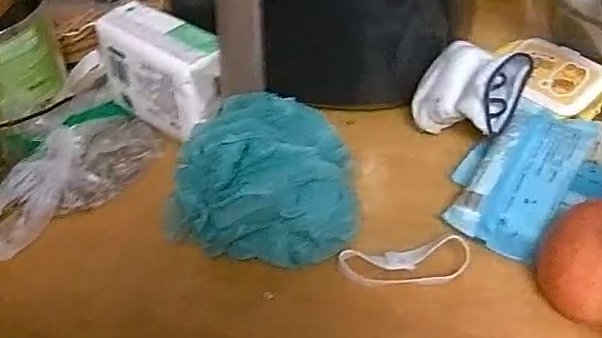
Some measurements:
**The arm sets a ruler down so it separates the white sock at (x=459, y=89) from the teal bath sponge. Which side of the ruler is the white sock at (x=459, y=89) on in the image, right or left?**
right

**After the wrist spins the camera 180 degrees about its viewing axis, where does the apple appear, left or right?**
left

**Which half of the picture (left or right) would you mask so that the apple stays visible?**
left

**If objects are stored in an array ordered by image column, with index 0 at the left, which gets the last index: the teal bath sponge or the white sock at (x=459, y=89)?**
the white sock

